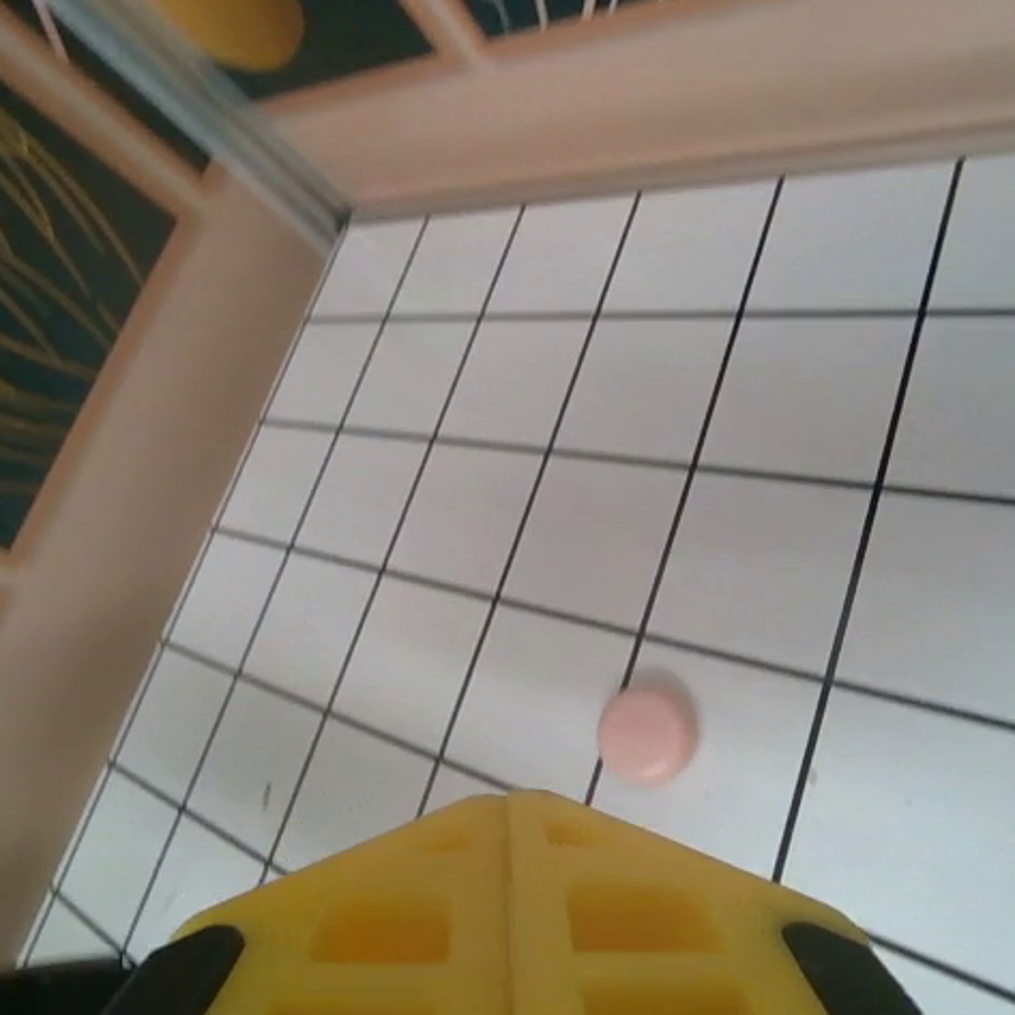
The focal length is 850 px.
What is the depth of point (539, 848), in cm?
7.6
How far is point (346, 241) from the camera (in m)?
0.76
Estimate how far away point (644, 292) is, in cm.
54.7
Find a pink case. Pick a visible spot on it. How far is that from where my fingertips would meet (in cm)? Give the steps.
Where the fingertips would meet: at (509, 836), depth ≈ 9.3 cm
Pink case: at (646, 732), depth ≈ 41.6 cm
Ahead = object depth - fingertip depth = 41.6 - 9.3 = 32.3 cm
Right of the fingertips ≈ 7.5 cm
Down from the fingertips ≈ 6.8 cm
Straight-line distance = √(ahead² + right² + down²) = √(32.3² + 7.5² + 6.8²) = 33.8 cm
